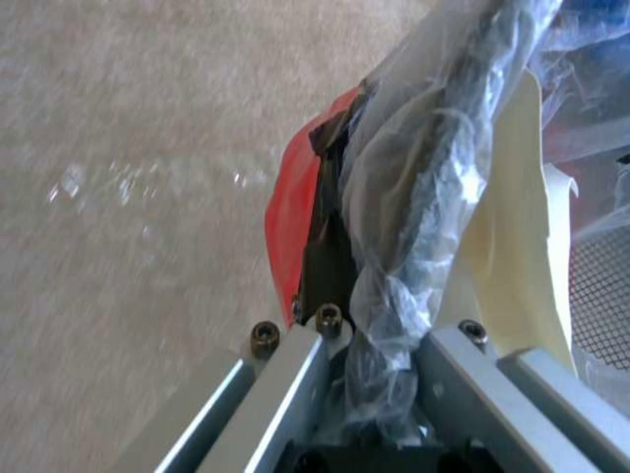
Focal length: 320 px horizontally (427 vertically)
Measured in 3D, the distance from the spot at pixel (347, 113) to the spot at pixel (224, 149) is 0.32 m.
Judging by eye, the spot at pixel (247, 83) is 0.49 m from the camera.
Relative to the spot at pixel (347, 113), the spot at pixel (158, 367) is further back by 0.18 m.
The z-distance from the camera to the spot at pixel (50, 25) is 0.36 m.
From the camera's viewpoint, the farther of the spot at pixel (124, 247) and the spot at pixel (224, 149) is the spot at pixel (224, 149).
The camera depth at the spot at pixel (23, 63) is 0.34 m.
Measured in 3D, the distance from the spot at pixel (247, 83) to the spot at pixel (23, 63) is 0.26 m.
